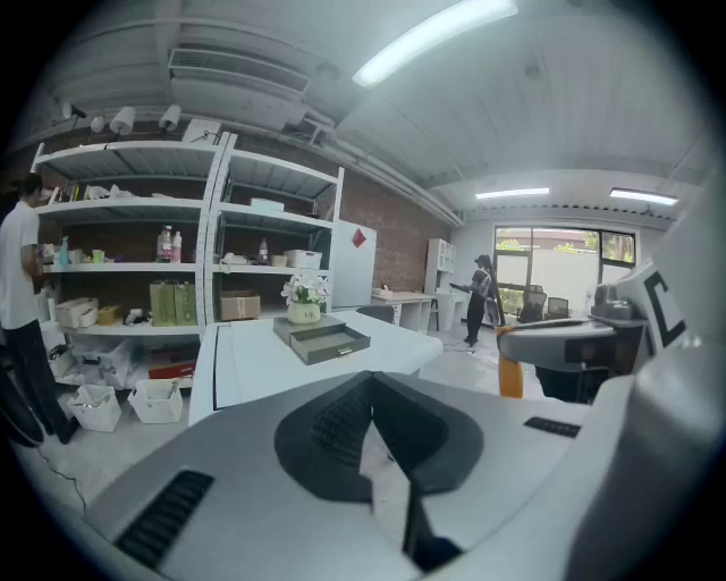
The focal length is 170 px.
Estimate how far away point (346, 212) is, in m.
2.265
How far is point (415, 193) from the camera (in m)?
2.713
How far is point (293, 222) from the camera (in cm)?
141.5
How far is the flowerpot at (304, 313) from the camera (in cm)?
63.9
